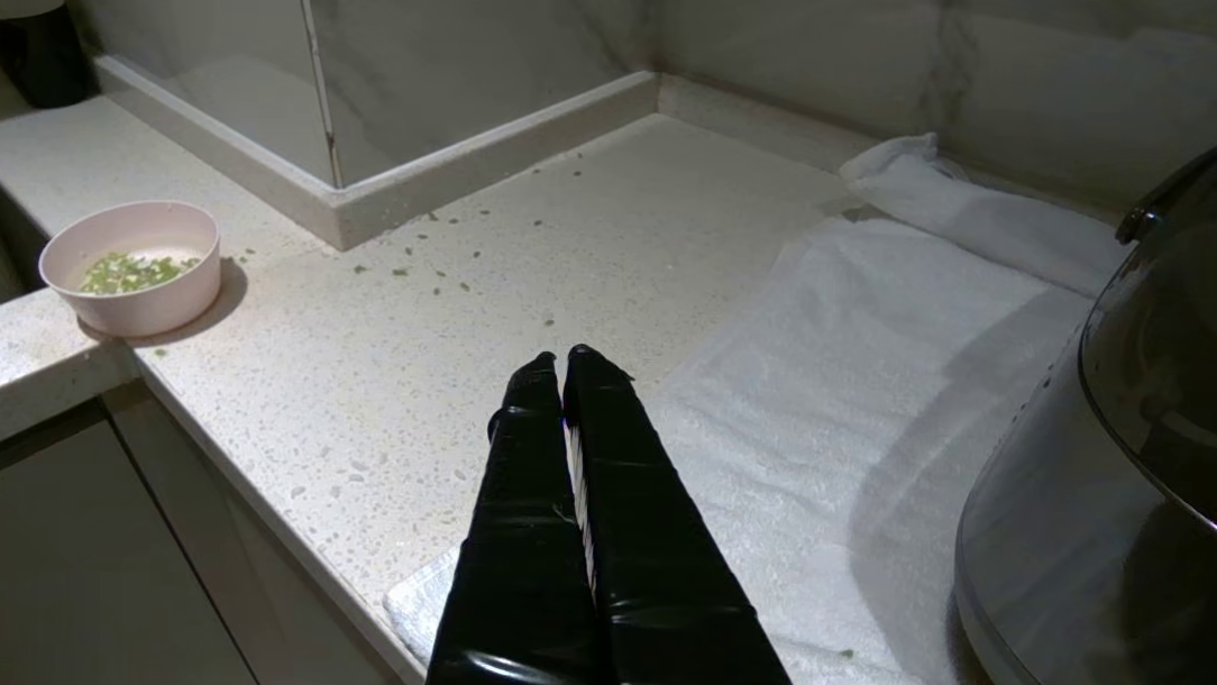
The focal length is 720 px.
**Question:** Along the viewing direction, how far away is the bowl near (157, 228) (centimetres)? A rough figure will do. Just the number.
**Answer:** 55

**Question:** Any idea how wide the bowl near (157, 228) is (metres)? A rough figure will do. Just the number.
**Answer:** 0.12

